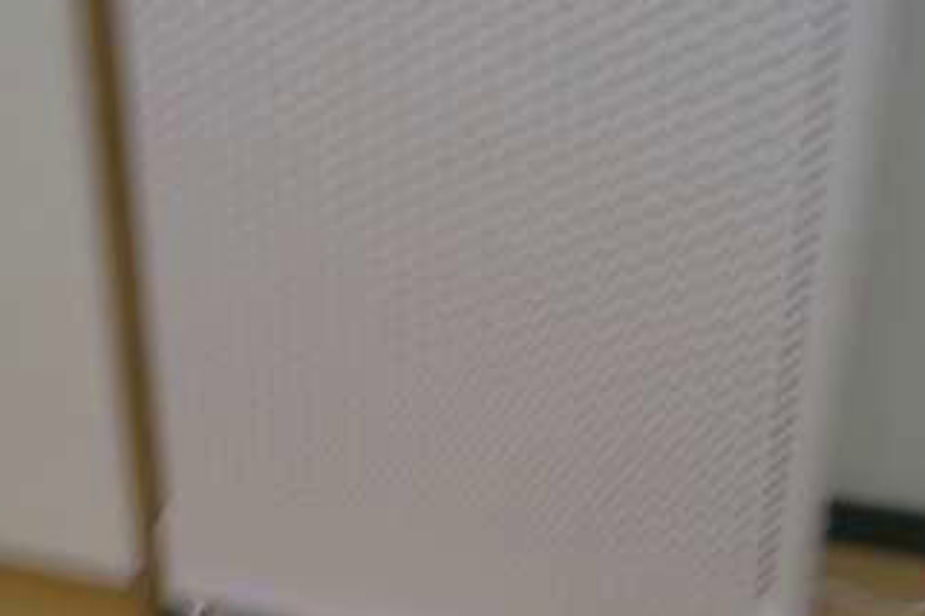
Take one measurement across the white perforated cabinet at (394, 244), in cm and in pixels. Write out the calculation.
Real size ~ 48.9 cm
Edges: (142, 244), (851, 244)
Apparent size = 851 - 142 = 709 px
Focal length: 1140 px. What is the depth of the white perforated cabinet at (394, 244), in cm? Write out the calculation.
Distance = focal length * real size / apparent size = 1140 * 48.9 / 709 = 78.6 cm
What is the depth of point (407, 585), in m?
0.871
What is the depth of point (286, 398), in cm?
84.6
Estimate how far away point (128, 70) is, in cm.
78.8
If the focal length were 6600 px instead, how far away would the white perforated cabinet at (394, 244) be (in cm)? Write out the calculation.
Distance = focal length * real size / apparent size = 6600 * 48.9 / 709 = 455.2 cm
